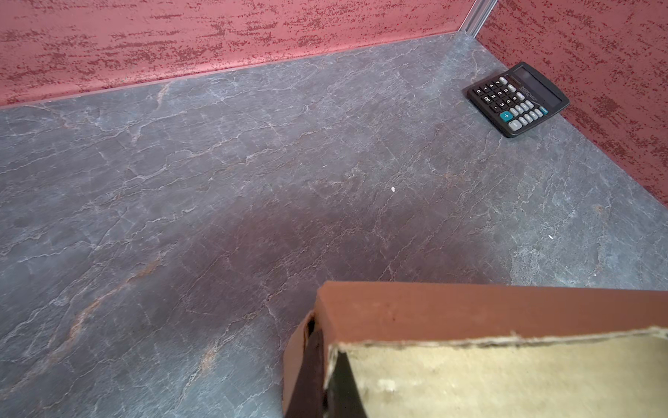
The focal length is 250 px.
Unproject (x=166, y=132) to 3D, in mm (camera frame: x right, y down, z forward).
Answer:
(-217, -92, 313)

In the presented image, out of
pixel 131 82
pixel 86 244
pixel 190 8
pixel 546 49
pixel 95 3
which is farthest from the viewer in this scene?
pixel 546 49

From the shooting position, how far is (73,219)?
24.4 cm

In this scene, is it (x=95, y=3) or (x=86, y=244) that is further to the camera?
(x=95, y=3)

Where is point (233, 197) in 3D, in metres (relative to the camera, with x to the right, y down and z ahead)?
(-0.119, -0.013, 0.292)

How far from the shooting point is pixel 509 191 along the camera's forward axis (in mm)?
393

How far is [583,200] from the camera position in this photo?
42.0 centimetres

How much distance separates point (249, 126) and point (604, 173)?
0.613 m

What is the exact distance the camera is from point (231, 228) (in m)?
0.276

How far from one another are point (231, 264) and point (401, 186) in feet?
0.775

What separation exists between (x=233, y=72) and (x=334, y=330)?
0.416 metres

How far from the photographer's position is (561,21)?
1.720 ft

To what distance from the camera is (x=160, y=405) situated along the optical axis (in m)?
0.199

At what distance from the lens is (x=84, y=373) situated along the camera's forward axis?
0.197 metres

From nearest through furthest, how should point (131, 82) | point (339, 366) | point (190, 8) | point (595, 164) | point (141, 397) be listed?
point (339, 366), point (141, 397), point (190, 8), point (131, 82), point (595, 164)

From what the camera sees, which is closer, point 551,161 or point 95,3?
point 95,3

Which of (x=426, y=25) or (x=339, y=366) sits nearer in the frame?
(x=339, y=366)

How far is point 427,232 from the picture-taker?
329 millimetres

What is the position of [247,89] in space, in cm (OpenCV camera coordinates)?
(-13.3, -17.2, 37.8)

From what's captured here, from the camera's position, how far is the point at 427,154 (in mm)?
395

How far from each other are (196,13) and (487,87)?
0.504 meters

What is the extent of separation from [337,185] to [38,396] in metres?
0.317

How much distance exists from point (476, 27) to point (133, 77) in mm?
759
